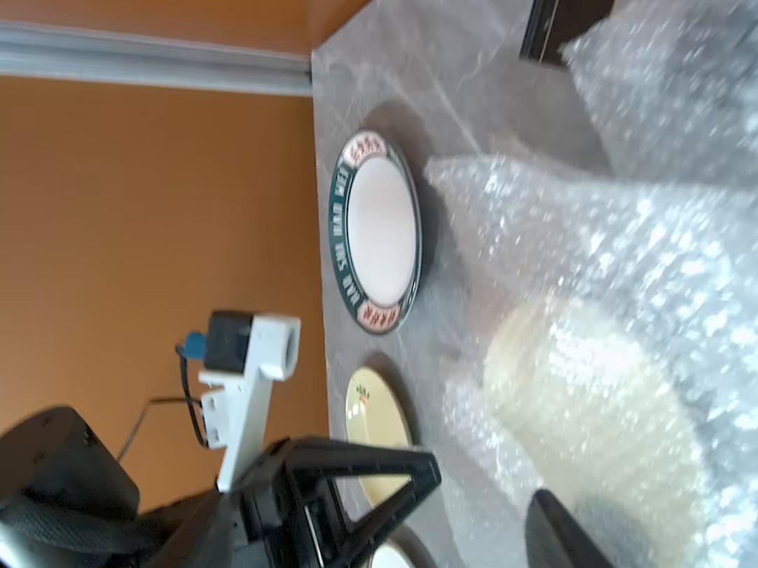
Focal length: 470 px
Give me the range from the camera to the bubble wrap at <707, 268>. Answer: around 9 inches
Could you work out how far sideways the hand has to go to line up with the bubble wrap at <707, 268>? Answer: right: 6 inches
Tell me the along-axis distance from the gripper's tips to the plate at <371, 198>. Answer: around 17 inches
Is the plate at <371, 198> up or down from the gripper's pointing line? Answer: down
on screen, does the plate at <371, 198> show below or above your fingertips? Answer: above
